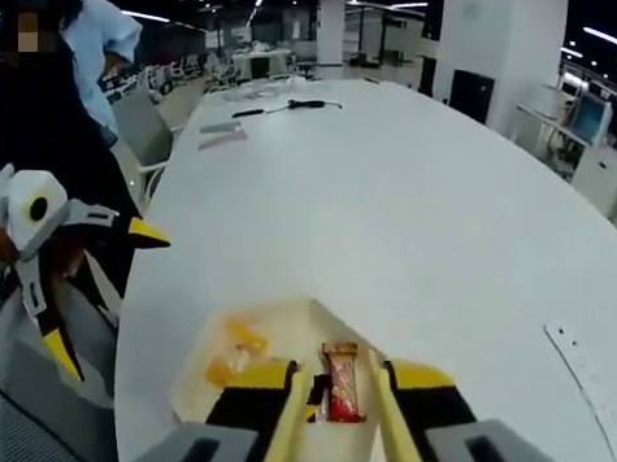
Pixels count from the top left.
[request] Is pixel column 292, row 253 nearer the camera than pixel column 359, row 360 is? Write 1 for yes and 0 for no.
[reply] 0
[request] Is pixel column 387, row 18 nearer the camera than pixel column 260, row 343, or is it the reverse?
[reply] Pixel column 260, row 343 is closer to the camera.
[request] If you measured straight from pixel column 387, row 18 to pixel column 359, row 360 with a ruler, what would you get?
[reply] 6.677m or so.
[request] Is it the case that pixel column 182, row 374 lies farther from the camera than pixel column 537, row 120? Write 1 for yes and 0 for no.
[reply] 0
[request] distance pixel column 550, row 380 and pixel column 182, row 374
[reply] Around 0.433m.
